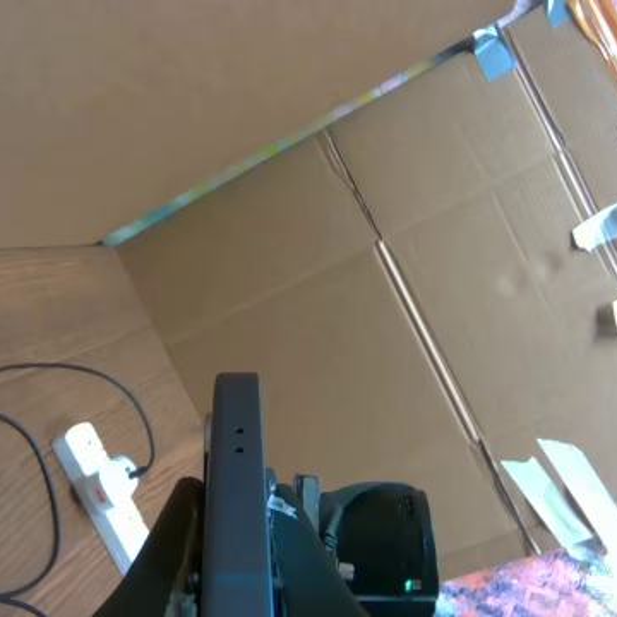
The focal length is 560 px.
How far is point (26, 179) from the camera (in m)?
0.584
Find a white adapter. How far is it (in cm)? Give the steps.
Pixel: (103, 485)
Edge pixels: (85, 508), (136, 480)
Apparent span = sqrt((136 - 85)**2 + (508 - 480)**2) = 58 px
True span ~ 6.9 cm
Depth = focal length * true span / apparent span = 560 * 6.9 / 58 = 66.6 cm
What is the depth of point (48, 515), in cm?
61.6
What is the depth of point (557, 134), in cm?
86.1
